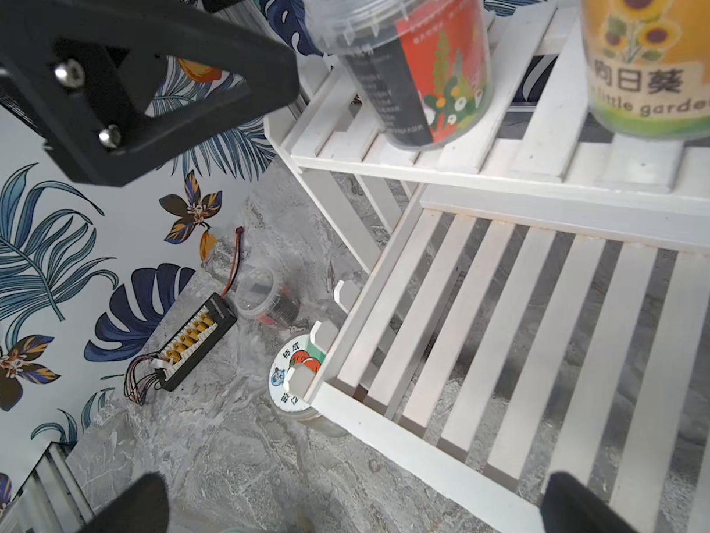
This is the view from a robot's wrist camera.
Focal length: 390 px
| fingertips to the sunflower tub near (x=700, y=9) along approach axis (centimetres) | 4.9 |
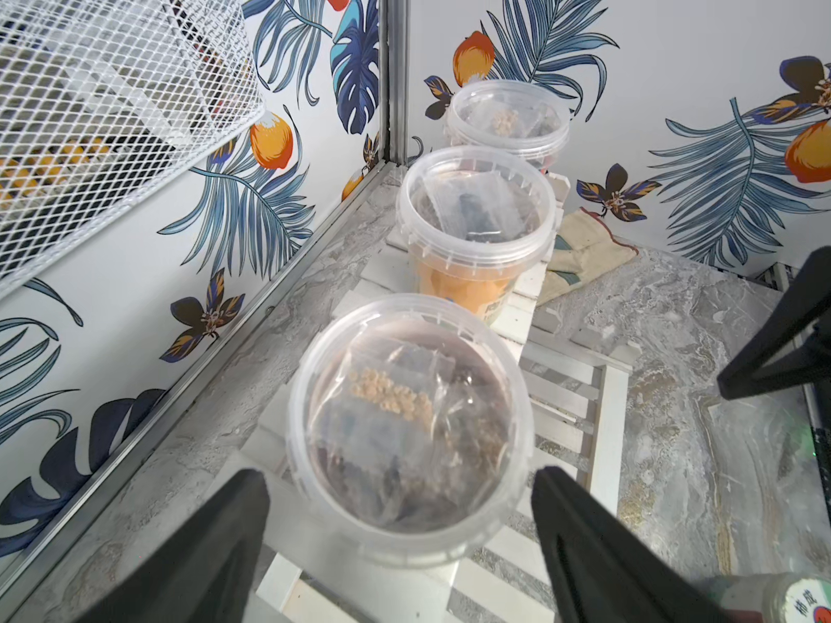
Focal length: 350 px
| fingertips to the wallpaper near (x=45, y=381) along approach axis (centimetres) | 19.9 |
